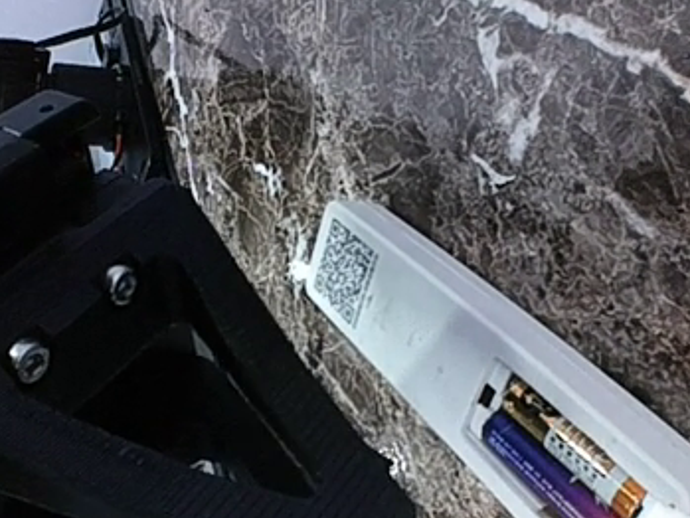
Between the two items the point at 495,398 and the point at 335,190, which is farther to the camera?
the point at 335,190

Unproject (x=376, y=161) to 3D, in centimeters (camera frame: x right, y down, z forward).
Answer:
(1.1, -3.4, 23.4)

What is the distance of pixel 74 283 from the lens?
0.107m

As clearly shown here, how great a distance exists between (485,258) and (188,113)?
0.867 feet

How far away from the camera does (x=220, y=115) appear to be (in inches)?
13.97

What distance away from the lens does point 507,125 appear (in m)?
0.183

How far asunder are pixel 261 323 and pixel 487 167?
101 millimetres

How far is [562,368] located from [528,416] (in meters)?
0.013

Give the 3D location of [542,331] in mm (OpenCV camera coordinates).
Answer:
(48, 17, 160)

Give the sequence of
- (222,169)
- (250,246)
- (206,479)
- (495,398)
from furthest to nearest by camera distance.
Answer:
(222,169), (250,246), (495,398), (206,479)

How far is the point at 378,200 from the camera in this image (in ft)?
0.766

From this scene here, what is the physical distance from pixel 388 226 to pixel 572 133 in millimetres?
64

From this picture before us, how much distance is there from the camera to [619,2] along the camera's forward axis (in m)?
0.150

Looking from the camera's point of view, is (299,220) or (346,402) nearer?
(346,402)

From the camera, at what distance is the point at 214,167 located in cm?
36.0

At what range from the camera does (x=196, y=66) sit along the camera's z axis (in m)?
0.392

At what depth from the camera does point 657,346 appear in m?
0.141

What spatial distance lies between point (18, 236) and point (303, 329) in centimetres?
17.2

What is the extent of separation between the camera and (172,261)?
0.117 meters

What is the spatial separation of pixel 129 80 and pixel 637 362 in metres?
0.433

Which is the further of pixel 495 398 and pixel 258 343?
pixel 495 398

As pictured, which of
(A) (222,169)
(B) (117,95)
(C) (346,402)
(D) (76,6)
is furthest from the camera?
(D) (76,6)

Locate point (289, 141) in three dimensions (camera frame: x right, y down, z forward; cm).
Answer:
(-2.4, -5.1, 28.8)
